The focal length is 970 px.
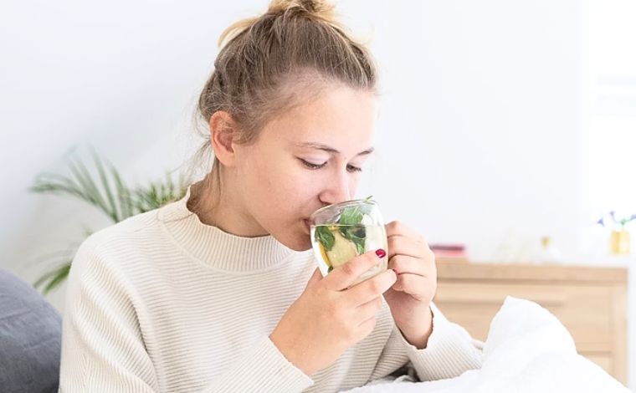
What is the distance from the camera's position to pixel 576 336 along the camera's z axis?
377 centimetres

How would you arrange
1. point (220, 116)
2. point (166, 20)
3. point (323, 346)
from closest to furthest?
point (323, 346) < point (220, 116) < point (166, 20)

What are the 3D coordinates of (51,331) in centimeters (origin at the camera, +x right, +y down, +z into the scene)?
(-41, 21, 149)

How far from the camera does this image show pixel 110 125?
378cm

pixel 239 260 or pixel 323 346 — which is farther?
pixel 239 260

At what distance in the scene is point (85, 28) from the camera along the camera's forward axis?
9.68ft

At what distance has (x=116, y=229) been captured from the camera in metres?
1.44

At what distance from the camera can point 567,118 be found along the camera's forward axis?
177 inches

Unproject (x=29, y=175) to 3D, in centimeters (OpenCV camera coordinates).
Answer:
(-103, -8, 347)

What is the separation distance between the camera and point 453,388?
1129 mm

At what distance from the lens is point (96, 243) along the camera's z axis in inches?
55.2

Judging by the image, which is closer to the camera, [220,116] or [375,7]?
[220,116]

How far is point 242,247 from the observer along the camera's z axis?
1.49m

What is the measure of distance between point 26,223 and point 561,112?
2430 mm

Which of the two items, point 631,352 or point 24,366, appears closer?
point 24,366

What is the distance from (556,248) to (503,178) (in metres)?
0.40

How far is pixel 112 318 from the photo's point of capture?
1319mm

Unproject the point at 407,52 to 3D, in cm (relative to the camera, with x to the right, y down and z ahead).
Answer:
(41, -67, 449)

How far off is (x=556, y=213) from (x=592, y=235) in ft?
0.82

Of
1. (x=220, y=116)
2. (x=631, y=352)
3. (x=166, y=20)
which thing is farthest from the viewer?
(x=631, y=352)

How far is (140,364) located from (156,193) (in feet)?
8.27

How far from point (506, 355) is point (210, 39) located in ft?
9.75

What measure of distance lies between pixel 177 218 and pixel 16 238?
2569mm
